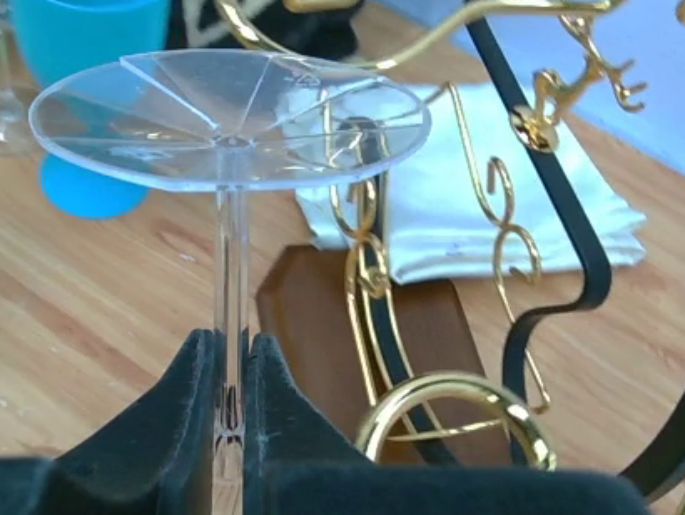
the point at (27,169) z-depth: 41.8 cm
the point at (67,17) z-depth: 28.2 cm
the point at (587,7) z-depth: 19.5 cm
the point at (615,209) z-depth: 50.2 cm
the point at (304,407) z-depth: 9.9 cm
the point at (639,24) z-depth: 58.3 cm
